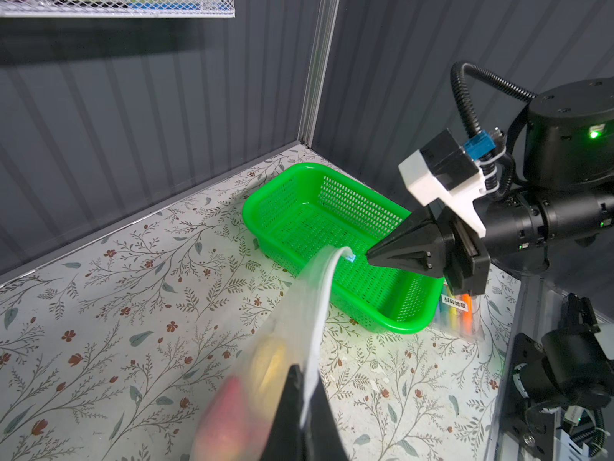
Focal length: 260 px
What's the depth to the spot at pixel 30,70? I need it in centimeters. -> 33.9 cm or so.
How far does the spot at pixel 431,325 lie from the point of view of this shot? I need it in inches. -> It's 19.6 in away.
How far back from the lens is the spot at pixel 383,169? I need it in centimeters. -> That's 78.8 cm.
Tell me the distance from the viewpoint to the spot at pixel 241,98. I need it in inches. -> Depth: 24.9 in.
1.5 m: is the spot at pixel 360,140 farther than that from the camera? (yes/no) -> No.
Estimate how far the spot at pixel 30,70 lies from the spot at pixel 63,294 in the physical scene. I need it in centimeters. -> Around 30.9 cm.
